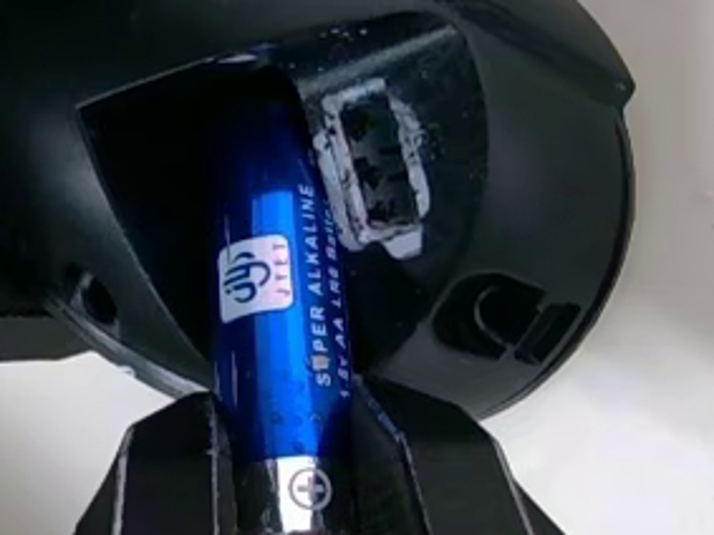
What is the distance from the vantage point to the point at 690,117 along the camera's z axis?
0.107 m

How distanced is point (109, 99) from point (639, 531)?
7.3cm

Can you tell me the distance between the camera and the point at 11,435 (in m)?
0.146

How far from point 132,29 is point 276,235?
2.5 centimetres

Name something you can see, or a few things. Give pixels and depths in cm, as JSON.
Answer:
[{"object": "battery", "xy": [268, 349], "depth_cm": 9.6}]

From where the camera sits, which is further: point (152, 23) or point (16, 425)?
point (16, 425)

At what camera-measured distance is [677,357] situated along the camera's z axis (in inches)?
4.33

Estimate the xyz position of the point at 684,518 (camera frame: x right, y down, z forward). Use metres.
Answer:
(0.035, 0.027, 0.111)

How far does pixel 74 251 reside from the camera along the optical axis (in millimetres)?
105

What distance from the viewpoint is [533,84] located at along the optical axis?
100 mm

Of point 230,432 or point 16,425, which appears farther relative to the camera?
point 16,425

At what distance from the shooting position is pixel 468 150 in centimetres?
10.1

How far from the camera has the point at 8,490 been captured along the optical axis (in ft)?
0.485

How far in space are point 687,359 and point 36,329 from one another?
0.235 feet

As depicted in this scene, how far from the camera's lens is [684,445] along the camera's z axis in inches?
4.36

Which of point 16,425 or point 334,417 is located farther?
point 16,425

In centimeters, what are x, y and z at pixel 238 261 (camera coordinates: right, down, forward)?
(-1.2, -0.1, 10.1)
